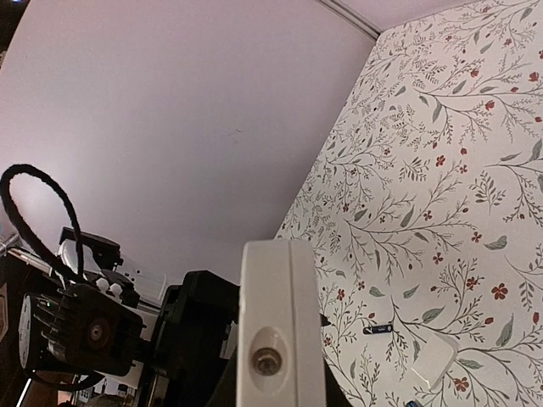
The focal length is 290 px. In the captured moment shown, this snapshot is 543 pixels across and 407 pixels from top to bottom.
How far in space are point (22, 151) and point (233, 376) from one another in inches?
34.21

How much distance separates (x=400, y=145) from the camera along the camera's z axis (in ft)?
1.44

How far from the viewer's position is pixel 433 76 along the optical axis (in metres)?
0.41

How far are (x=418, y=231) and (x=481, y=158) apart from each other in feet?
0.41

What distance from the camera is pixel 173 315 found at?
16.2 cm

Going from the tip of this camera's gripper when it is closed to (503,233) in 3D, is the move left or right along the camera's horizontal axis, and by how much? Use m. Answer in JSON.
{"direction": "right", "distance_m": 0.231}

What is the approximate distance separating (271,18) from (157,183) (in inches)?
20.60

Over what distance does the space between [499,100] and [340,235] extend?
0.34 meters

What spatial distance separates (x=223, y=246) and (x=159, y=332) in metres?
0.64

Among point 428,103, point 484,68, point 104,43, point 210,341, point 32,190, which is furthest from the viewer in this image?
point 32,190

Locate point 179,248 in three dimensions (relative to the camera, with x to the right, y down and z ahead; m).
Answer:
(-0.259, 0.128, 0.770)

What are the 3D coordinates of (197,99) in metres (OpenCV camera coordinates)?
(-0.186, -0.254, 0.669)

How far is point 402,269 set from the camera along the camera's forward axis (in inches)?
13.45

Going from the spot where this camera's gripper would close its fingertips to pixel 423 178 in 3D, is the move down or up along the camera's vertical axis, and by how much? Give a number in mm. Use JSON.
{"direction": "up", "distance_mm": 86}

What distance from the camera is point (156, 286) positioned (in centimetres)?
49.7

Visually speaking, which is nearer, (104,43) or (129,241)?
(104,43)

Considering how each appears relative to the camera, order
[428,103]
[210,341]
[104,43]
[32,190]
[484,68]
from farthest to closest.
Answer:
[32,190]
[104,43]
[428,103]
[484,68]
[210,341]

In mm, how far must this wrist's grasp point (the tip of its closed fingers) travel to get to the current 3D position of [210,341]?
94

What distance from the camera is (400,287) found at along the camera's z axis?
0.33m

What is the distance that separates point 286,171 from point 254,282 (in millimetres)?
708

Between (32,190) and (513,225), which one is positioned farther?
(32,190)

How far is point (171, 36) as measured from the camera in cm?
60.5

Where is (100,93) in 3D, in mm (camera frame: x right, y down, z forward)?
(-431, -272, 602)

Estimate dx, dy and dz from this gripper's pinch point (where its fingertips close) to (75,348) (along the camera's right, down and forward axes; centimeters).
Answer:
(-8.6, 1.0, 0.1)

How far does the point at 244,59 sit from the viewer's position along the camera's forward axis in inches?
26.19

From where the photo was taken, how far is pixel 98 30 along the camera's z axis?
548mm

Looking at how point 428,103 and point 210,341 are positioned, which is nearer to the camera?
point 210,341
